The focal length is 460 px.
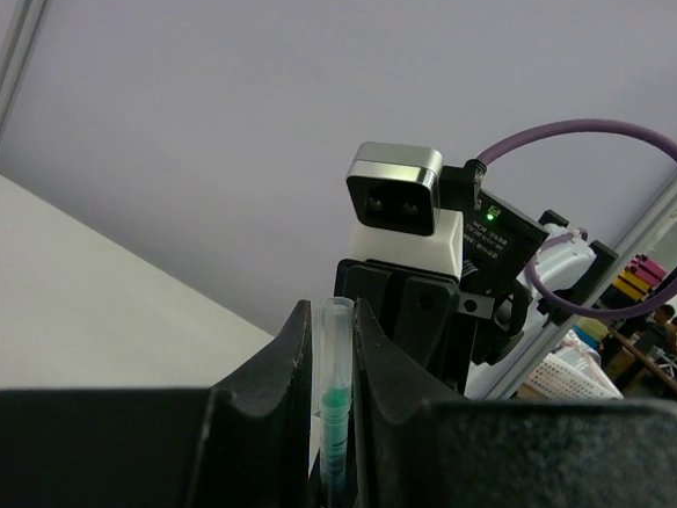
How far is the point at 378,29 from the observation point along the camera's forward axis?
0.69 meters

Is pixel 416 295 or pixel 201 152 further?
pixel 201 152

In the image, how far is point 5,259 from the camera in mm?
581

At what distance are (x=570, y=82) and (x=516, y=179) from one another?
0.16 m

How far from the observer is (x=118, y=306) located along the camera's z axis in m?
0.63

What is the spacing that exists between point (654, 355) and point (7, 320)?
4049mm

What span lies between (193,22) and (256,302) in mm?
479

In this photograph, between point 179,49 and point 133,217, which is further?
point 133,217

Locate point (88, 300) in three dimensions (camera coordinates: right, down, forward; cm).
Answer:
(-33.5, 6.3, 60.3)

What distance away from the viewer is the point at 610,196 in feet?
2.44

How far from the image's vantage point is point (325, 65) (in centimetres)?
71.4

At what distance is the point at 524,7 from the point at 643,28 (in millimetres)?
179

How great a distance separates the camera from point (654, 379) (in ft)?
12.41

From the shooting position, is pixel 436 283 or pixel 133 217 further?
pixel 133 217

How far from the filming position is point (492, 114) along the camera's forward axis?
71.8 cm

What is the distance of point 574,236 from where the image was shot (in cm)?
50.5

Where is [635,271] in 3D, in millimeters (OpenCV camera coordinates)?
(2966, 179, 4513)
